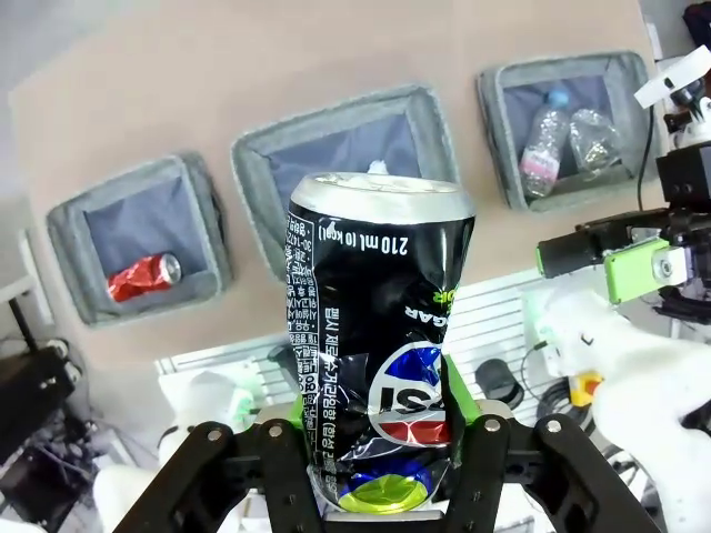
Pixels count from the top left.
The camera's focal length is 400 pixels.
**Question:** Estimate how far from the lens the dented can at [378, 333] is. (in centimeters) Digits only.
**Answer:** 10.6

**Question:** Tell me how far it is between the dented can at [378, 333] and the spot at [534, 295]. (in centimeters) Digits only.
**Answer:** 78.8

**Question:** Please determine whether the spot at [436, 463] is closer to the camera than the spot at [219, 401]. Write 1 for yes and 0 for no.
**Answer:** 1

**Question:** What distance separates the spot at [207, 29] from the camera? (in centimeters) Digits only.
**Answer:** 51.2

